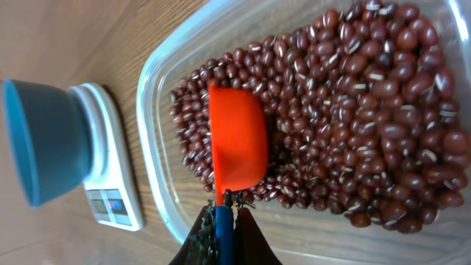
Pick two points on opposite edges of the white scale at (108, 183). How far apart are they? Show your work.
Real span ≈ 21.6 cm
Edge pixels: (85, 83), (119, 227)
Apparent span = √((119 − 85)² + (227 − 83)²) = 148 px
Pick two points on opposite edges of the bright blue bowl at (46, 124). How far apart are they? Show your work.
Real span ≈ 14.0 cm
Edge pixels: (35, 83), (63, 193)
Apparent span = √((63 − 35)² + (193 − 83)²) = 114 px
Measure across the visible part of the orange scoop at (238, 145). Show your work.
Real span ≈ 5.3 cm
Edge pixels: (235, 89), (242, 188)
Apparent span = √((242 − 235)² + (188 − 89)²) = 99 px
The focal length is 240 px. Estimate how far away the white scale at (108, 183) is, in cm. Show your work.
Depth = focal length × real span / apparent span = 240 × 21.6 / 148 = 35.0 cm
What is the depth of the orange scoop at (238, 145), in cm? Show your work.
Depth = focal length × real span / apparent span = 240 × 5.3 / 99 = 12.8 cm
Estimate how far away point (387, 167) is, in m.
0.09
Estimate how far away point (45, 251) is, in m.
0.92
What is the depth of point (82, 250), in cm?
56.7
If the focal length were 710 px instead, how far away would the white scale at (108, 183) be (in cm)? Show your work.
Depth = focal length × real span / apparent span = 710 × 21.6 / 148 = 103.6 cm
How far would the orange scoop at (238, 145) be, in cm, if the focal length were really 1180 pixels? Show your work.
Depth = focal length × real span / apparent span = 1180 × 5.3 / 99 = 63.2 cm
